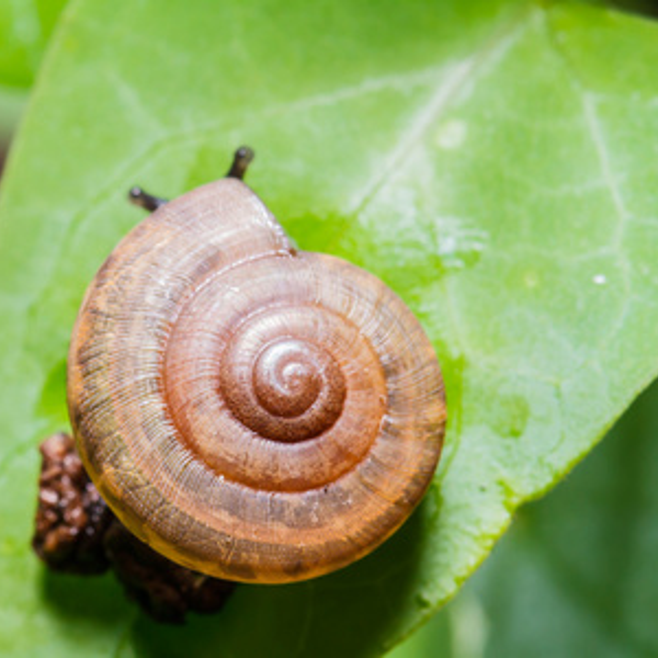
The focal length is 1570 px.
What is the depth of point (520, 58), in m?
0.09
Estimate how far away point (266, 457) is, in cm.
8.3
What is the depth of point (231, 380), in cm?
8.3
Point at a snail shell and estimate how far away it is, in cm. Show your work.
Pixel: (248, 393)
Opposite edges: (121, 244), (380, 542)
Size in pixels = √((380 − 121)² + (542 − 244)²) = 395 px
True size ≈ 2.1 cm
Depth = focal length × true size / size in pixels = 1570 × 2.1 / 395 = 8.3 cm
